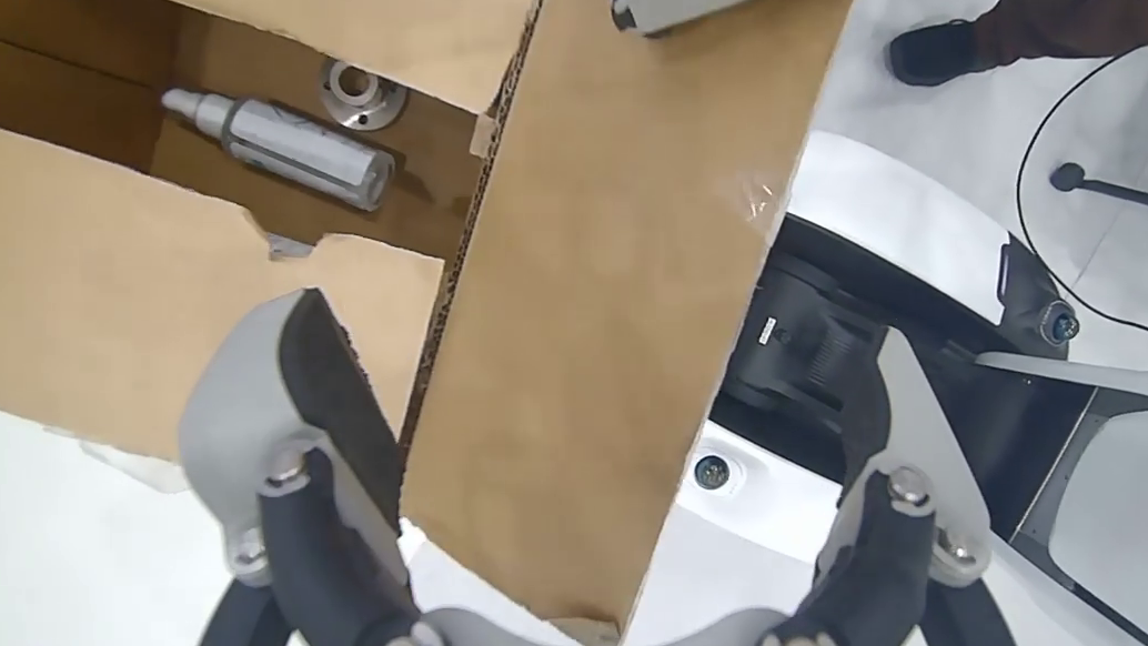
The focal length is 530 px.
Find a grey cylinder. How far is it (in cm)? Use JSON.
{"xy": [274, 143], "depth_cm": 30.1}
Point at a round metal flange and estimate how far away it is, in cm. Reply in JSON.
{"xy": [358, 87], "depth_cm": 34.1}
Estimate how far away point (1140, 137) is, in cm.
112.0
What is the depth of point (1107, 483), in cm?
39.8
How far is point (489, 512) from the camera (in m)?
0.219
